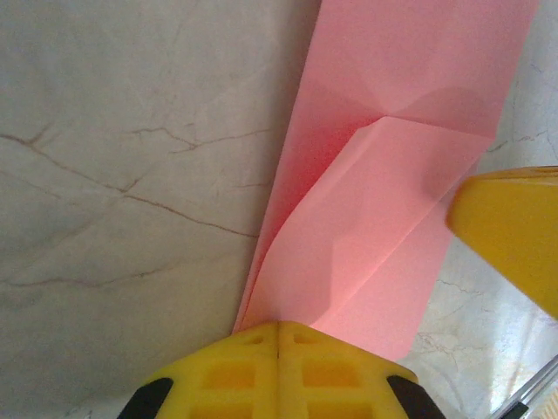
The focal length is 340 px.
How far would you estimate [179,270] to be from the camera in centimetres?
6.9

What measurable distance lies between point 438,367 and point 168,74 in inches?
7.77

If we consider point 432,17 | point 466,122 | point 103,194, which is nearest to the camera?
point 103,194

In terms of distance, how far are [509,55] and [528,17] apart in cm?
1.3

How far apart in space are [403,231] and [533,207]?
4.0 centimetres

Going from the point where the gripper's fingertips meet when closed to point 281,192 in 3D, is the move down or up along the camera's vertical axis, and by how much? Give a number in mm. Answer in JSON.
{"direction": "up", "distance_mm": 39}

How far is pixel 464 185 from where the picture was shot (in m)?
0.094

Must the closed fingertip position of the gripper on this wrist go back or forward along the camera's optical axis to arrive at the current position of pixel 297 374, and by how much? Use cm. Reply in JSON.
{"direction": "back", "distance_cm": 2.9}

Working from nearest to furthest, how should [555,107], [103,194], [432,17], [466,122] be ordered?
1. [103,194]
2. [432,17]
3. [466,122]
4. [555,107]

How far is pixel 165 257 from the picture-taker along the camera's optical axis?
0.067 m

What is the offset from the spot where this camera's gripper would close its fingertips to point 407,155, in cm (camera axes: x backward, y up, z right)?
(-0.8, 5.1, 3.9)

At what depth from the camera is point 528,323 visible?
0.911ft

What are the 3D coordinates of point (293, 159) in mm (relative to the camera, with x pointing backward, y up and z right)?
(-77, 11, 4)

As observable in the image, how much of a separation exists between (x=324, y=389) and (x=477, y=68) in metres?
0.106

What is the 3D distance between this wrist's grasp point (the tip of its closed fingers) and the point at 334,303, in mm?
22

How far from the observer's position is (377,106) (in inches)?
3.42

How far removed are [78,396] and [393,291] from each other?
102 mm

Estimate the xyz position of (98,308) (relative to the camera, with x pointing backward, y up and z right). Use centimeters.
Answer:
(-6.2, -1.8, -3.2)

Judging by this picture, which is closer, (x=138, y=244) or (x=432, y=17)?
(x=138, y=244)

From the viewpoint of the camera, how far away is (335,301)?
0.105 meters

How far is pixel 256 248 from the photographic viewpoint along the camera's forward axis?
7.9 centimetres

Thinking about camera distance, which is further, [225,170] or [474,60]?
[474,60]

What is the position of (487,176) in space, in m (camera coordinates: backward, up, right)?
(-0.098, 0.010, 0.062)

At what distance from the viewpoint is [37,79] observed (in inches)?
1.81

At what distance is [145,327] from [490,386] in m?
0.312

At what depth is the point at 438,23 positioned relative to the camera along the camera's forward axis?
0.296ft
